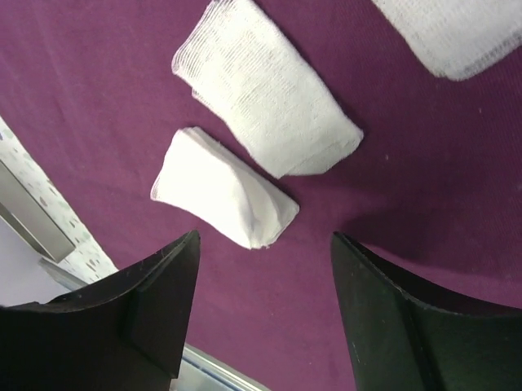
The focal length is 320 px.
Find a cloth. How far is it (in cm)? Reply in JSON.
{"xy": [243, 69], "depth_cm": 11.9}
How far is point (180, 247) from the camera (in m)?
0.120
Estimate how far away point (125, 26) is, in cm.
13.8
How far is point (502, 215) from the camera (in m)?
0.105
